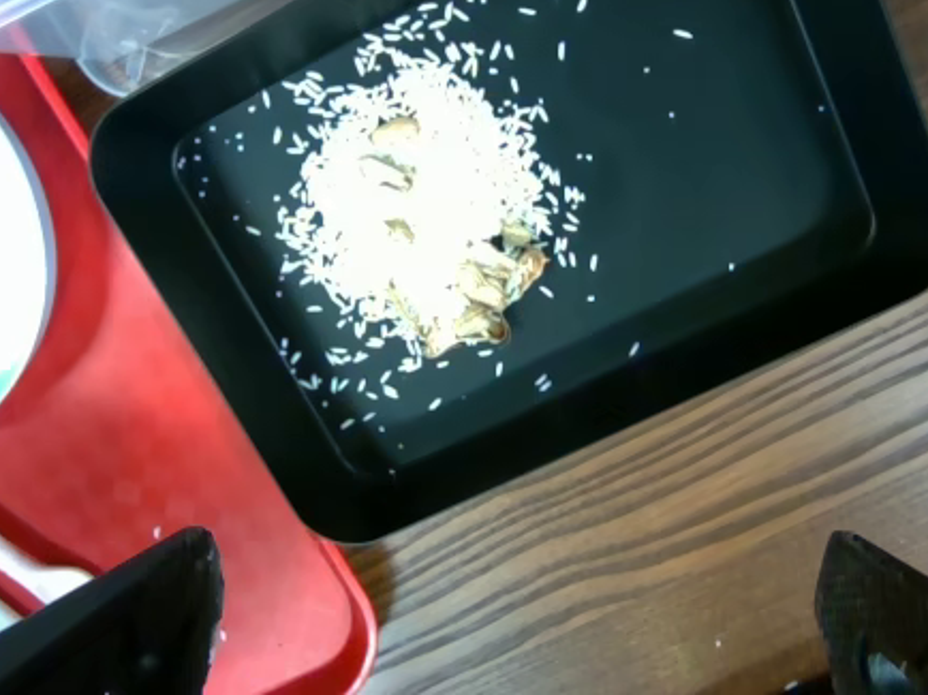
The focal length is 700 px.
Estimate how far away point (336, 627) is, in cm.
32.4
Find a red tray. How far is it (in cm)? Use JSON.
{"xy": [107, 460], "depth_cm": 30.7}
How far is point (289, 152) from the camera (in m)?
0.276
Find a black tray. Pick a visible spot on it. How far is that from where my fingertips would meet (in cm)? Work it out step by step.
Where the fingertips would meet: pixel (515, 563), depth: about 9.5 cm
Black tray: pixel (768, 214), depth: about 27.9 cm
Forward = object depth - fingertip depth = 27.9 - 9.5 = 18.4 cm
Right of the fingertips: about 10.1 cm
Down from the fingertips: about -7.2 cm
Total distance = sqrt(forward^2 + right^2 + down^2) = sqrt(18.4^2 + 10.1^2 + (-7.2)^2) = 22.2 cm
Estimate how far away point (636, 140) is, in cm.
27.3
